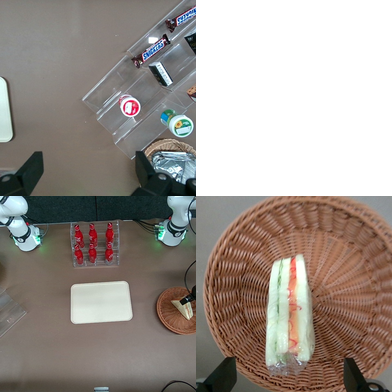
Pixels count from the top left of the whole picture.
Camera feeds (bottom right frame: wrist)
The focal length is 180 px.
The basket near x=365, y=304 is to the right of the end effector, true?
yes
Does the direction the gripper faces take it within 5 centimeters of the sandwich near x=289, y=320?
yes
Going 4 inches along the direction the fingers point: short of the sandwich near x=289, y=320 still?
no
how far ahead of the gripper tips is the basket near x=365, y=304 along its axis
13.1 centimeters
